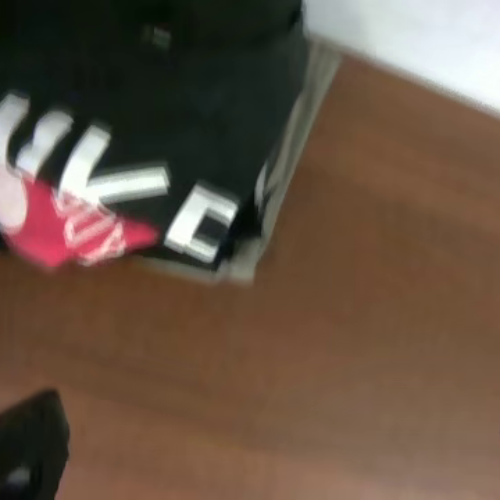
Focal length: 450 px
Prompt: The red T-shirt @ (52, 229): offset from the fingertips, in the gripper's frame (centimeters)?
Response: 16.9 cm to the left / 5.5 cm down / 22.4 cm forward

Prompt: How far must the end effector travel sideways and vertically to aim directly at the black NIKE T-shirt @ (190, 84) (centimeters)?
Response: 6.5 cm to the left / 4.0 cm up

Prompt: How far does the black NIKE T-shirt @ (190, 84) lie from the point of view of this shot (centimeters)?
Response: 29.9 cm

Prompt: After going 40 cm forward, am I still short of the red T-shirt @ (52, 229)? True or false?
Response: false

